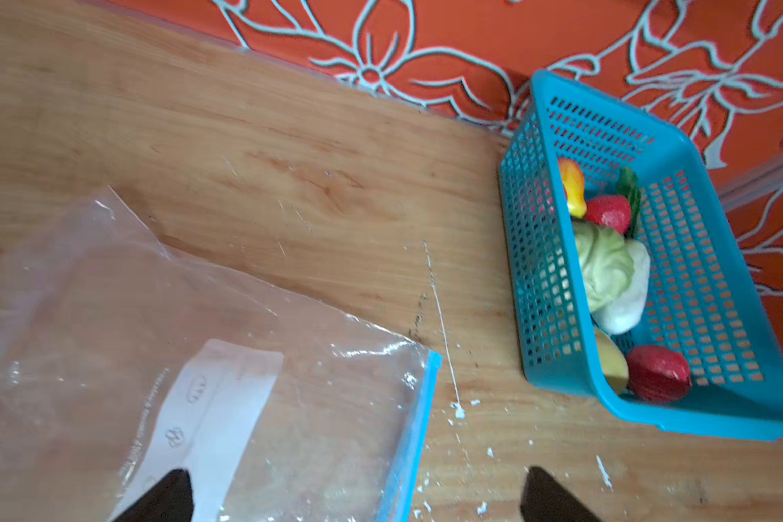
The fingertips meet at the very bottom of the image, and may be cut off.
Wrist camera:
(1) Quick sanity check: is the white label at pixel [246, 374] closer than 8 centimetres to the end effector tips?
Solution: nope
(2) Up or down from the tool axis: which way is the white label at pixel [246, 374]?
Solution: down
